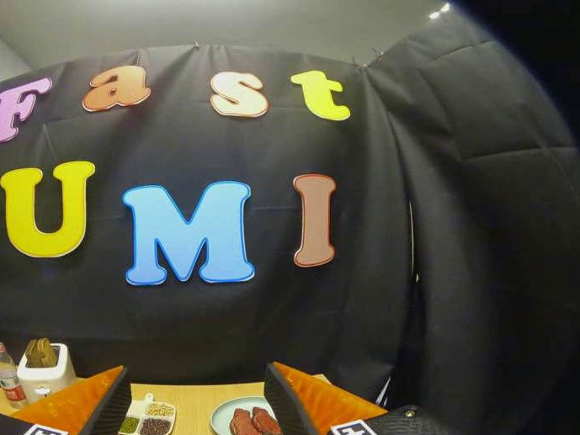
Query: Is the point at x=170, y=255 farther from the camera than the point at x=279, y=156? (yes/no)
Result: No
Query: Do you think the point at x=20, y=285 or the point at x=412, y=316 is closer to the camera? Reply in plain English.
Result: The point at x=20, y=285, I think.
Query: What distance is the point at x=58, y=172 from the camera at? (in mm) Reply in plain English.
Result: Its depth is about 565mm.
